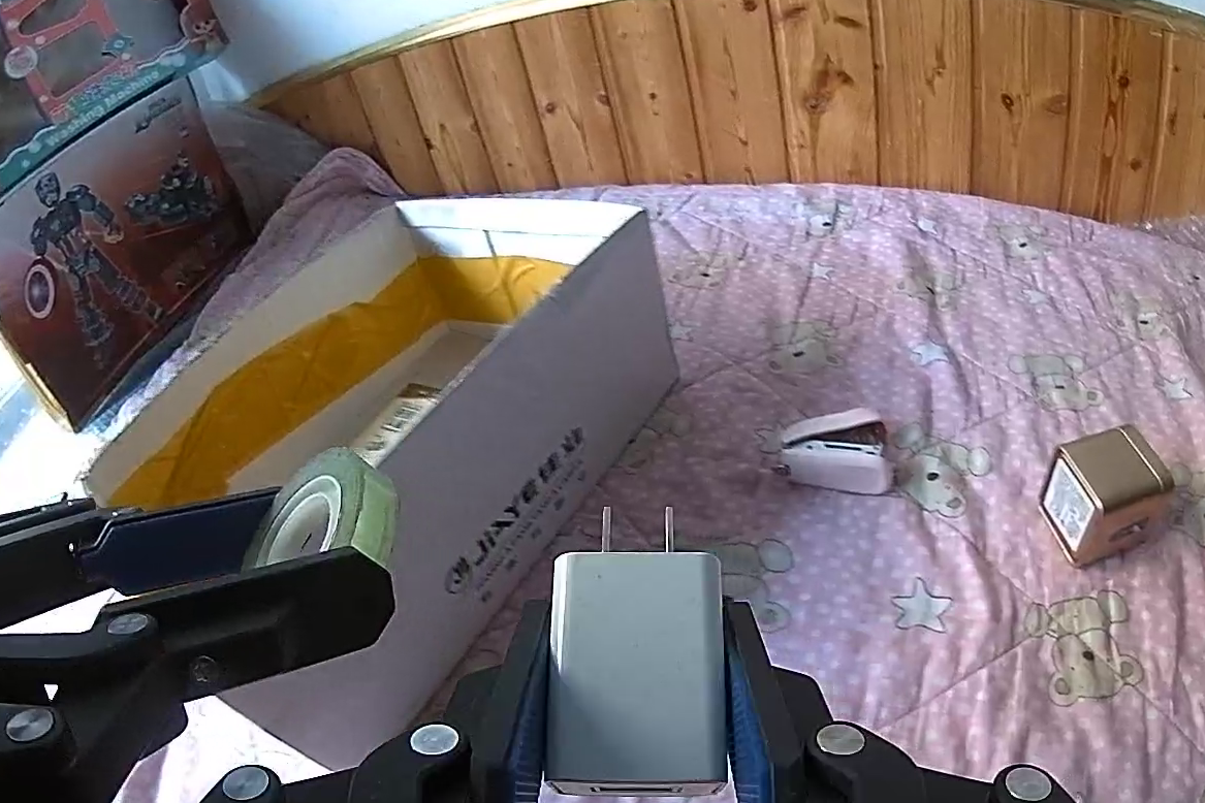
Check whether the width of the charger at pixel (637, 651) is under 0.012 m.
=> No
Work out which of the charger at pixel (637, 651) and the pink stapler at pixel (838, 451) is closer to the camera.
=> charger
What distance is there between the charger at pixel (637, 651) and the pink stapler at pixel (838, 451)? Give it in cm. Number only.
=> 23.7
